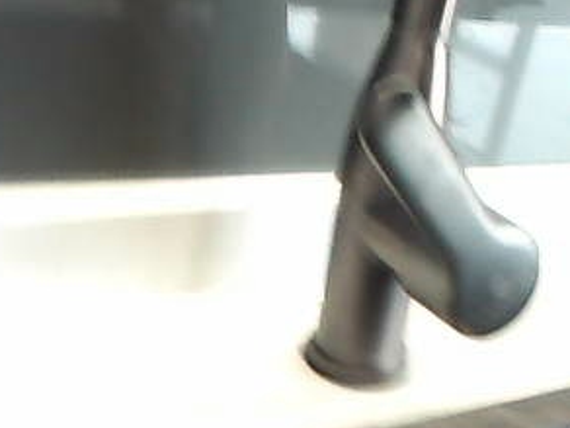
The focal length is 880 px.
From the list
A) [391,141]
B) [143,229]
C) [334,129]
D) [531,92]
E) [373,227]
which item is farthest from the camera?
[531,92]

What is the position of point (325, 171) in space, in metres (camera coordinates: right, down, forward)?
(0.020, -0.021, 0.437)

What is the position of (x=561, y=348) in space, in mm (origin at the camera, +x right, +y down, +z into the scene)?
(134, 65, 421)

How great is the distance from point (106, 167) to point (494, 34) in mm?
211

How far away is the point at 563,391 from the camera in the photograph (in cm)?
37.8

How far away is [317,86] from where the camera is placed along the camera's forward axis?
0.420m

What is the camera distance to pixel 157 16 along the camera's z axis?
371mm

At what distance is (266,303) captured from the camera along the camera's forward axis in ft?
1.379

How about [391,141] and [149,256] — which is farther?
[149,256]

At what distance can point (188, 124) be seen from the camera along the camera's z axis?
1.303ft

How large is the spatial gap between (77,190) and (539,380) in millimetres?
219

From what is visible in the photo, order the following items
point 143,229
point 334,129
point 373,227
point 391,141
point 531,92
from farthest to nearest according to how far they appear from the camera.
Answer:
1. point 531,92
2. point 334,129
3. point 143,229
4. point 373,227
5. point 391,141

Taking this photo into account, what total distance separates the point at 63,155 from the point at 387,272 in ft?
0.474

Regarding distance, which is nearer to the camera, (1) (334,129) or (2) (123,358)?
(2) (123,358)

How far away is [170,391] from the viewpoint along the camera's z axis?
34.9 centimetres

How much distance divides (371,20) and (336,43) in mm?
21

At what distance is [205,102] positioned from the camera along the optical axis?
397 millimetres

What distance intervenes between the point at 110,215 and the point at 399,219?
4.90 inches

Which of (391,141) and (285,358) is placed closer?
(391,141)

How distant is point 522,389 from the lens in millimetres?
379

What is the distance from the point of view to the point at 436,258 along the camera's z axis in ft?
0.989

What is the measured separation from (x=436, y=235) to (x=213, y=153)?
14.6 centimetres

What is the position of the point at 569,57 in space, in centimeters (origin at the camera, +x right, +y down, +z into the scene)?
(15.9, -8.7, 49.1)
